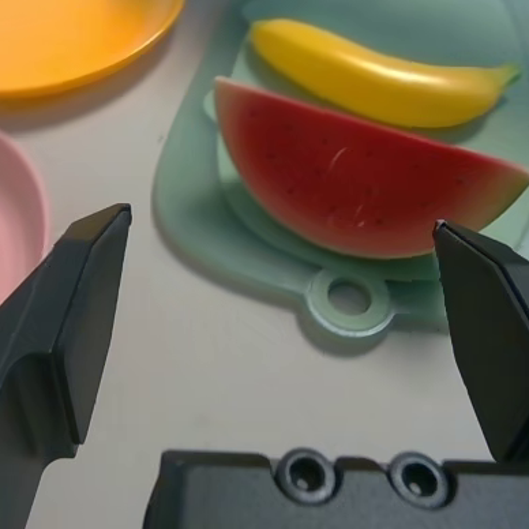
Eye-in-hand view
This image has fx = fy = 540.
Measured along its longest side, the watermelon is about 10.7cm.
In camera coordinates, the watermelon has a depth of 21.1cm.
